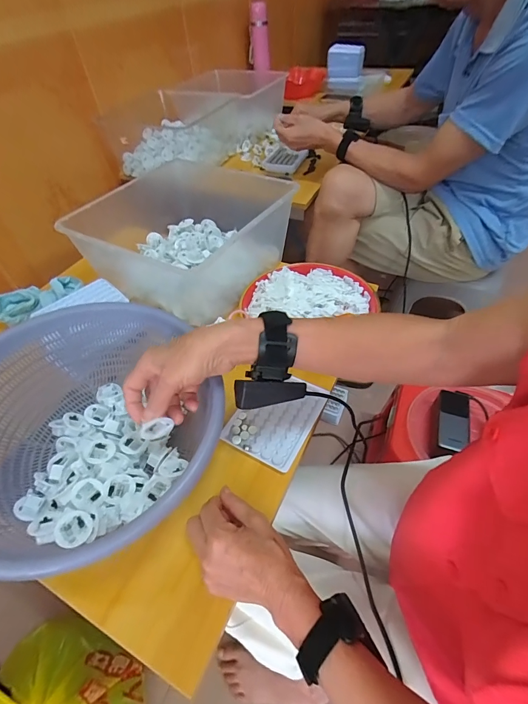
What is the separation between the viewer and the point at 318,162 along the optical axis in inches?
39.93

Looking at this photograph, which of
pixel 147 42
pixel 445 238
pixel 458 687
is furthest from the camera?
pixel 147 42

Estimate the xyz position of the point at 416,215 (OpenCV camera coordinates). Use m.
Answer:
(0.372, -0.332, 0.853)

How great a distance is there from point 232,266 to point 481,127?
525 mm

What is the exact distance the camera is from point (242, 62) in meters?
1.46

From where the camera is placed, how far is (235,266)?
622 mm

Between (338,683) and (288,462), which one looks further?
(288,462)

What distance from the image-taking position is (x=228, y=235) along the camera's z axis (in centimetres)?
69.6

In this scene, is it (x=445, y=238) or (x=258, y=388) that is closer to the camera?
(x=258, y=388)

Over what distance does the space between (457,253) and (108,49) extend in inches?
41.68

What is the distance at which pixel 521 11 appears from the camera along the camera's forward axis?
1.876ft

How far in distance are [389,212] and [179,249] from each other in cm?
53.3

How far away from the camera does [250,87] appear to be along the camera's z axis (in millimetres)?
1176

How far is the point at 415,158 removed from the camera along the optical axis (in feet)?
2.47

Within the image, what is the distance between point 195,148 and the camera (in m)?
0.94

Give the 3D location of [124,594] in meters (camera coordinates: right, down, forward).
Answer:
(-0.139, 0.240, 0.347)

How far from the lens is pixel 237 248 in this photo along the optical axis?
629 millimetres

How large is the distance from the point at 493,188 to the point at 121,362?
33.08 inches

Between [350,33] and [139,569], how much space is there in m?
2.28

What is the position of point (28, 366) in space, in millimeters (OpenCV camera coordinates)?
(-296, 18, 440)

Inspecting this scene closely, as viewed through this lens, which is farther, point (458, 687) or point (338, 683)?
point (458, 687)

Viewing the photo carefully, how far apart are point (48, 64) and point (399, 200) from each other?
81.7 centimetres

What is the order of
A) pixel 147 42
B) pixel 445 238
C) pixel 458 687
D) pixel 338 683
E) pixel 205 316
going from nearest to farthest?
pixel 338 683 → pixel 458 687 → pixel 205 316 → pixel 445 238 → pixel 147 42
